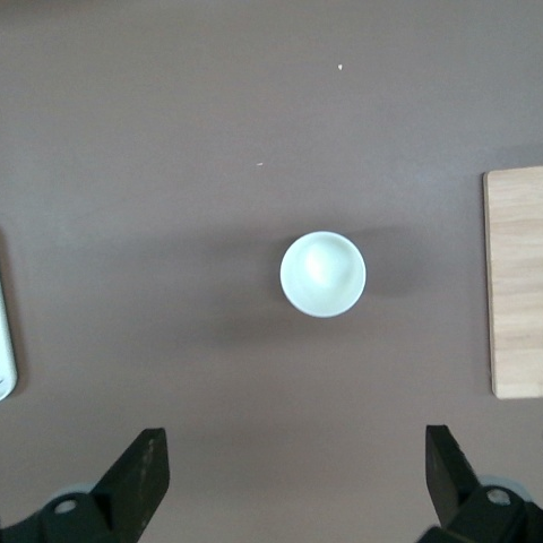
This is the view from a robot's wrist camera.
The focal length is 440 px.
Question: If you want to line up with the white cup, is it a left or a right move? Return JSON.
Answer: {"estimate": "right"}

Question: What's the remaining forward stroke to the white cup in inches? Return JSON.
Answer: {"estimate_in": 11.6}

